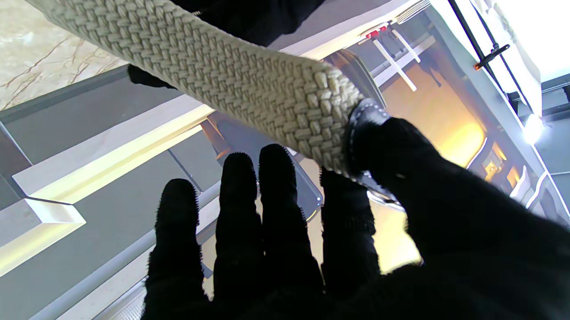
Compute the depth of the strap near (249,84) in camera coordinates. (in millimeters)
Close to 94 millimeters.
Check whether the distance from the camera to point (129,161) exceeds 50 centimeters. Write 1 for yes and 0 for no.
0
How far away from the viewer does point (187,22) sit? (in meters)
Somewhere near 0.097 meters.
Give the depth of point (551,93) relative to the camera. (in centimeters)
Estimated at 333.7 centimeters.
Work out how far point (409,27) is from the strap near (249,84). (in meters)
That's roughly 0.945 meters.
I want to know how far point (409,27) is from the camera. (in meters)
It's about 0.819 meters away.
